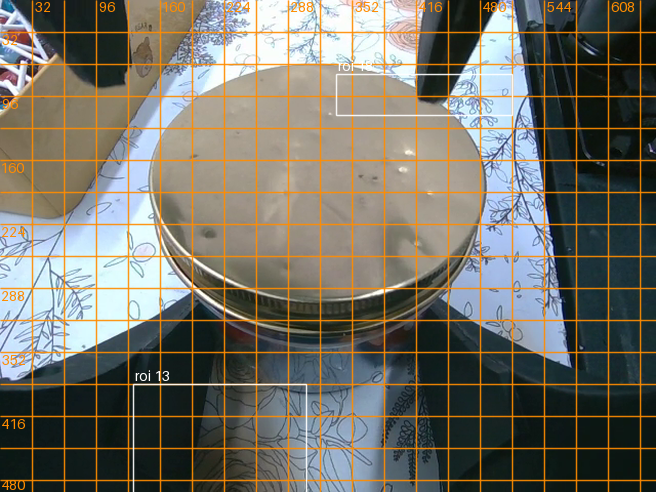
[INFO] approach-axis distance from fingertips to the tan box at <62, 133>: 5.7cm
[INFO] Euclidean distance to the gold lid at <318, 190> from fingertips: 6.4cm
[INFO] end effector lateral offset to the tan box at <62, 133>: 10.4cm to the left
